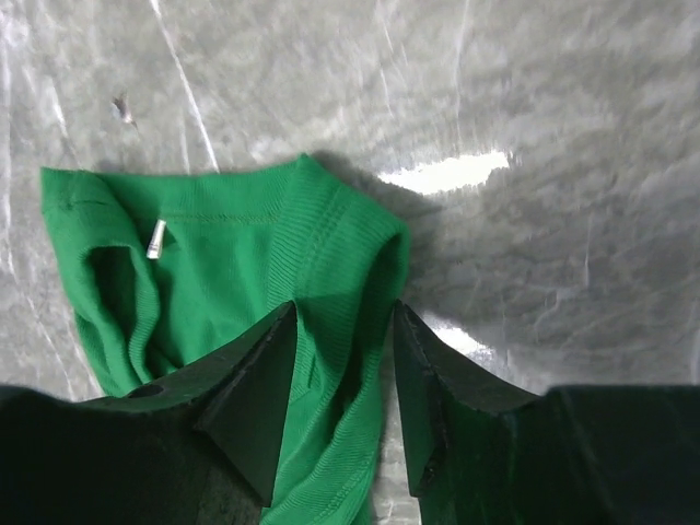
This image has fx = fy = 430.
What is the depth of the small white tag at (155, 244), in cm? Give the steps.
Real span ~ 2.0 cm
Opposite edges: (152, 260), (161, 220)
Apparent span = sqrt((161 - 152)**2 + (260 - 220)**2) = 41 px
Distance from the camera = focal length * real span / apparent span = 430 * 2.0 / 41 = 21.0 cm
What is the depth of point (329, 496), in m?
0.188
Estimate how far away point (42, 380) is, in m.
0.337
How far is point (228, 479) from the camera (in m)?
0.075
